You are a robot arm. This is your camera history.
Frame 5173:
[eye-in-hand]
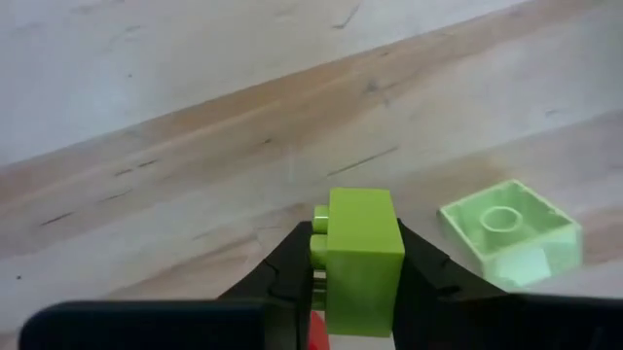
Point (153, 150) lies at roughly 10.7 cm from the camera.
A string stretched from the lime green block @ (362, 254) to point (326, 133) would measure 4.6 cm.
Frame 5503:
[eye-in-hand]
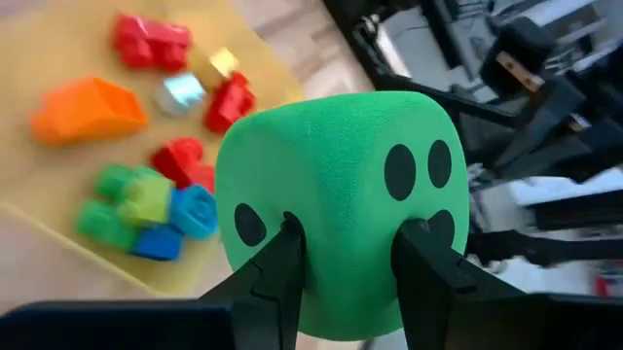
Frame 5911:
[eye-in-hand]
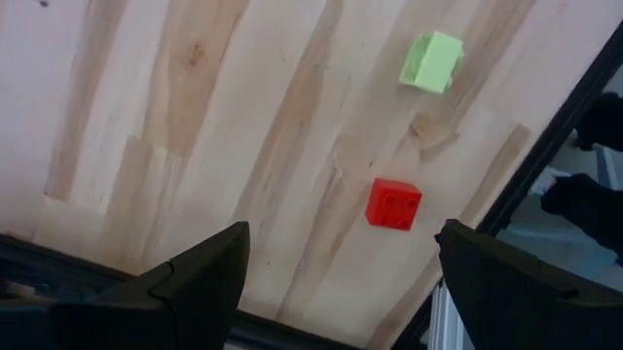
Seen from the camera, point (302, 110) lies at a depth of 21.9 cm.
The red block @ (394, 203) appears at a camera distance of 22.4 cm.
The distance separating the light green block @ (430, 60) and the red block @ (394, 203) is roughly 9.7 cm.
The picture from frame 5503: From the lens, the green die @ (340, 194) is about 8.5 cm away.
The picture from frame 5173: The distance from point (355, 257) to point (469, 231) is 5.6 cm.
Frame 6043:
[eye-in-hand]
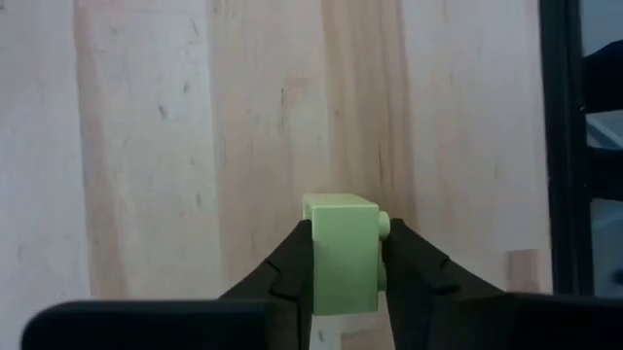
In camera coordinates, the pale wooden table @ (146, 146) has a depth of 11.4 cm.
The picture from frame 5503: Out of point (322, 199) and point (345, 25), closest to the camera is point (322, 199).
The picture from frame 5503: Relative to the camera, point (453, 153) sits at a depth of 11.5 cm.
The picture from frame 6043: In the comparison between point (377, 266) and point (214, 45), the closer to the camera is point (377, 266).
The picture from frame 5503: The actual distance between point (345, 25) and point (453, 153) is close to 53.6 cm.
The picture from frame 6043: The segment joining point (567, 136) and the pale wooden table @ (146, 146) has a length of 17.4 cm.
